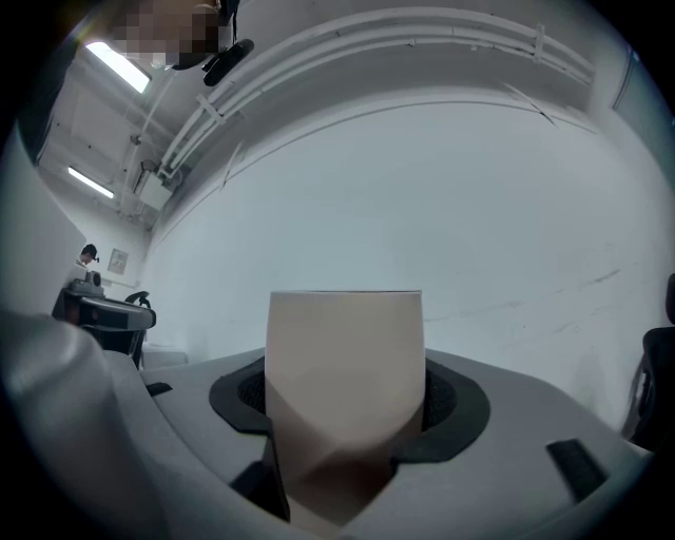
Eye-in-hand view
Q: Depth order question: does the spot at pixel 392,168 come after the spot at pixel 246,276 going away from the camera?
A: nope
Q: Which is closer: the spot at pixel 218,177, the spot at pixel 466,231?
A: the spot at pixel 466,231
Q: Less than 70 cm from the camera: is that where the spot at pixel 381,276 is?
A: yep
